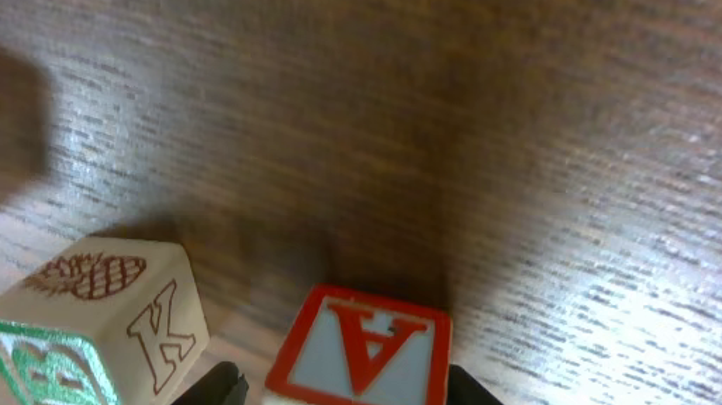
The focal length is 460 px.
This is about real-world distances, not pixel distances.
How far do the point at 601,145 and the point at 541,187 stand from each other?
1.1 cm

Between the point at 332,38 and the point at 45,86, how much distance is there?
6.3 cm

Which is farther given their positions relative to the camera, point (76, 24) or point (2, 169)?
point (2, 169)

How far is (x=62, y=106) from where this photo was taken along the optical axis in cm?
9.2

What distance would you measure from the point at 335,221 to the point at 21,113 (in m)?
0.07

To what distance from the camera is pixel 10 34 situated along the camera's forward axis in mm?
87

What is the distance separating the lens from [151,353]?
91 millimetres

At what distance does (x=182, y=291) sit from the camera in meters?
0.10

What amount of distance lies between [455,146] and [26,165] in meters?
0.10

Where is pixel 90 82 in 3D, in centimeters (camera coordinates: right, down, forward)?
(-5.4, -2.4, 8.8)

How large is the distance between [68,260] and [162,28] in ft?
0.18

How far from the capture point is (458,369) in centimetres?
8.8

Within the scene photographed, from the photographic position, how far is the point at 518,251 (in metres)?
0.08

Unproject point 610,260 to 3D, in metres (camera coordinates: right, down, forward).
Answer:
(0.043, 0.010, 0.081)

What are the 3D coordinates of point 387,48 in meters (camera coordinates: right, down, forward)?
(0.004, -0.024, 0.073)

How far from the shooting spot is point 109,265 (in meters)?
0.10

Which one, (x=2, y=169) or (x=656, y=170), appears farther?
(x=2, y=169)

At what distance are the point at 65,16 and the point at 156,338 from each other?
65 millimetres

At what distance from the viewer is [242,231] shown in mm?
97

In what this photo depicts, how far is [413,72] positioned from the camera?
7.4 cm
